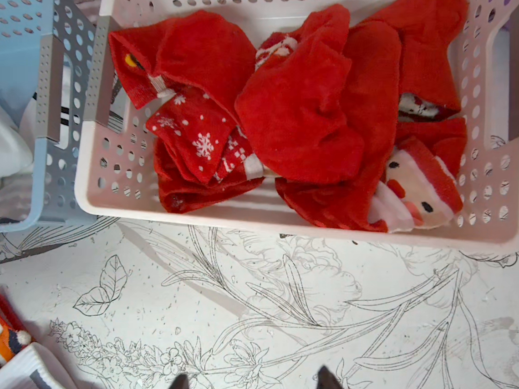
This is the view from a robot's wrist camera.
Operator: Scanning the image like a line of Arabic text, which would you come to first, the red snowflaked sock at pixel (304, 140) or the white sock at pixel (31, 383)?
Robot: the red snowflaked sock
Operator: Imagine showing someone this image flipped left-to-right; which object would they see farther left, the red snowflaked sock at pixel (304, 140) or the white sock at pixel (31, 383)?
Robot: the red snowflaked sock
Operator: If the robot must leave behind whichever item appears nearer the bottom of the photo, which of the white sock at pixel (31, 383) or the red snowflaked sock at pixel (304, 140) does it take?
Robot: the red snowflaked sock
